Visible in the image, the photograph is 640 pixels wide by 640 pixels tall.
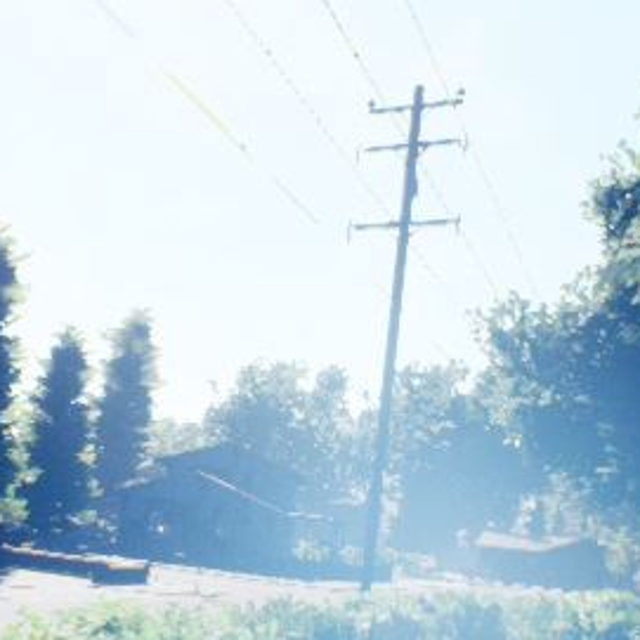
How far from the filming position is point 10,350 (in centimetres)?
3741

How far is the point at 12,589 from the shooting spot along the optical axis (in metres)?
23.7

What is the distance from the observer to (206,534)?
2947 centimetres

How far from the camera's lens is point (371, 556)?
44.8 feet

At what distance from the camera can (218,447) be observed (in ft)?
215

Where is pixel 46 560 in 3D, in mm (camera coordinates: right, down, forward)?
(-11901, 10719, 32619)

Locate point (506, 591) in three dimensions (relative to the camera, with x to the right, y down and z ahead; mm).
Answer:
(16182, 23685, 61573)

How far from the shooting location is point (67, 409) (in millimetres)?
55575

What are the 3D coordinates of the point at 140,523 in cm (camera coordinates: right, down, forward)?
(-1292, 1506, 5414)

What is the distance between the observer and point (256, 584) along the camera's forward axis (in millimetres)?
38001

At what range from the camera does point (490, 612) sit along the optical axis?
15.4 m

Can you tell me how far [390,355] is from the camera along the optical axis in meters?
14.8
